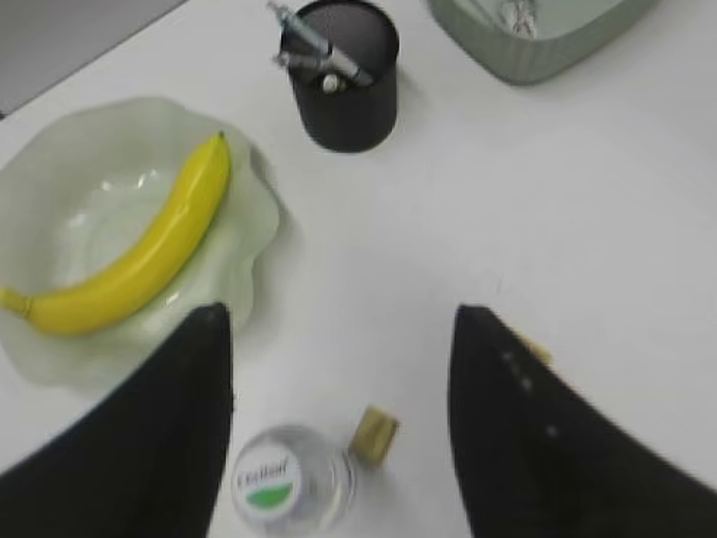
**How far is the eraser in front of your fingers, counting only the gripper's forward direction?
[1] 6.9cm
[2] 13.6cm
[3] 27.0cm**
3

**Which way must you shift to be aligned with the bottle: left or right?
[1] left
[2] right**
1

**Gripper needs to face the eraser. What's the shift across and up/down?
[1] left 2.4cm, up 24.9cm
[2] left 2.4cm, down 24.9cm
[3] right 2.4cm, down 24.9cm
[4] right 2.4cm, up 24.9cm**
3

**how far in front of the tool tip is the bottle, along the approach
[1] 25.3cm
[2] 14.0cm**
2

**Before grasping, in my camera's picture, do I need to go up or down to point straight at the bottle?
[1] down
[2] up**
1

